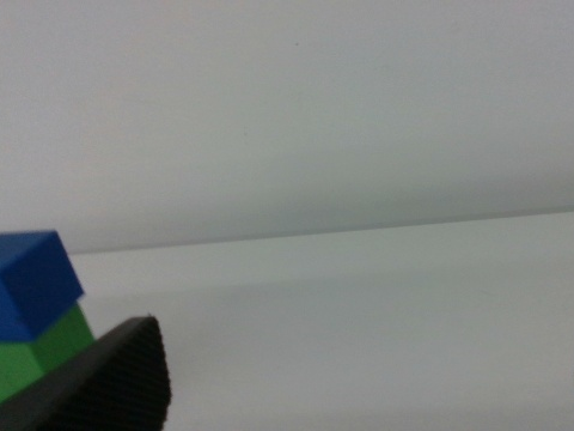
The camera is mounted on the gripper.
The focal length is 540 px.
How far does the green cube at (x=32, y=352) sit to either side of the jaws? I need it in cm. Digits only. Positive means right.
=> -20.0
How far does the blue cube at (x=20, y=285) sit to either side of the jaws? I need it in cm. Digits only. Positive means right.
=> -20.3
After going 9 centimetres forward, am I still short of the green cube at (x=32, y=352)?
=> Yes.
